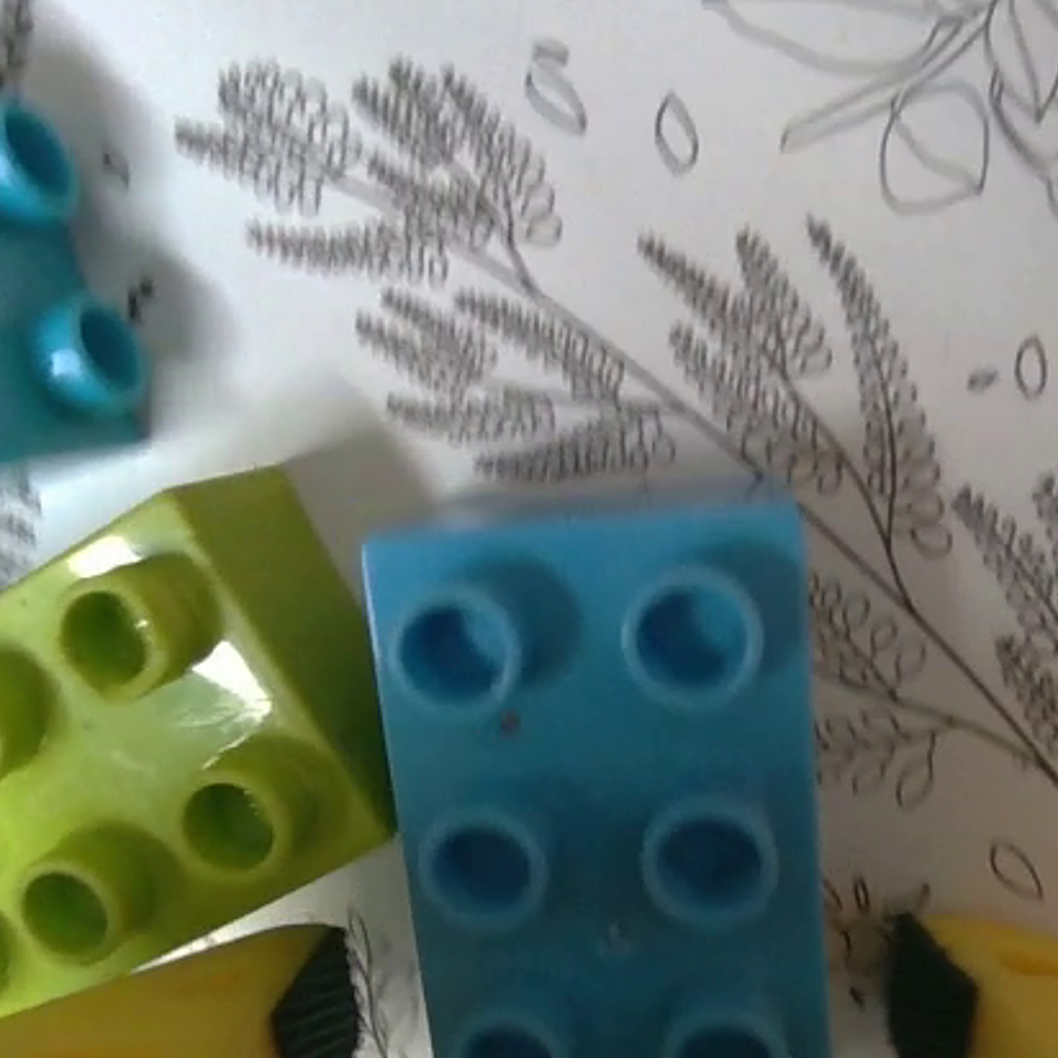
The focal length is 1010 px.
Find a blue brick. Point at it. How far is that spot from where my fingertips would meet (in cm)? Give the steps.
Where the fingertips would meet: pixel (623, 966), depth ≈ 9.3 cm
Blue brick: pixel (594, 668), depth ≈ 7.0 cm
Forward = object depth - fingertip depth = 7.0 - 9.3 = -2.3 cm
Right of the fingertips ≈ -0.2 cm
Down from the fingertips ≈ -3.0 cm
Straight-line distance = √(forward² + right² + down²) = √((-2.3)² + (-0.2)² + (-3.0)²) = 3.8 cm
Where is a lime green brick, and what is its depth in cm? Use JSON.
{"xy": [127, 753], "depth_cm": 7.7}
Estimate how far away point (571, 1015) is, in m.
0.08
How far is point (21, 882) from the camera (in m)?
0.08
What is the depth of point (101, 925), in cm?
8.1
